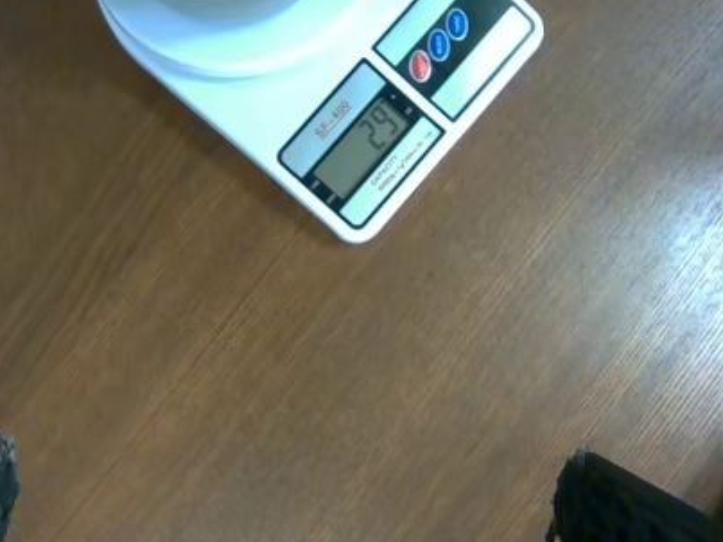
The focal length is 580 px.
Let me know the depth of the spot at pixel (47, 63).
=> 30.0 cm
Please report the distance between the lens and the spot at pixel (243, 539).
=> 28.5 cm
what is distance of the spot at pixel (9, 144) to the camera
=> 29.3 cm
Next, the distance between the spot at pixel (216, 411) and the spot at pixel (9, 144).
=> 18.1 cm
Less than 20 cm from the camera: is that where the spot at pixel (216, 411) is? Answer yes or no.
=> No
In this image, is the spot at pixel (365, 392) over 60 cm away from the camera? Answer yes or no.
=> No
